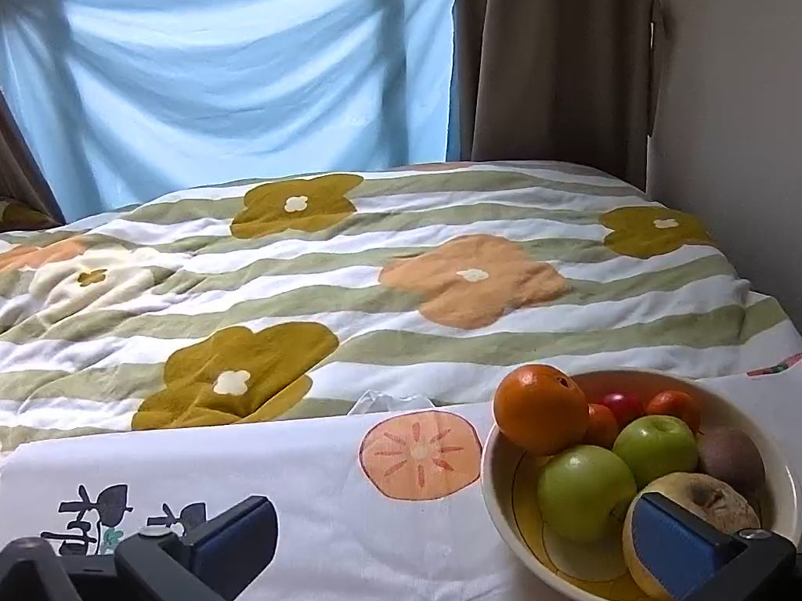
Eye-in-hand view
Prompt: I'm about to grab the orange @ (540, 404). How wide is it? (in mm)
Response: Something like 56 mm.

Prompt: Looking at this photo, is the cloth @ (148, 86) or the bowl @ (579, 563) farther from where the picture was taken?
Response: The cloth is the more distant one.

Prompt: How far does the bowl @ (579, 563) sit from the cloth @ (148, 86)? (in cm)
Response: Roughly 160.2 cm in a straight line.

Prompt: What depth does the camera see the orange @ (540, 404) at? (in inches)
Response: Looks like 13.0 in.

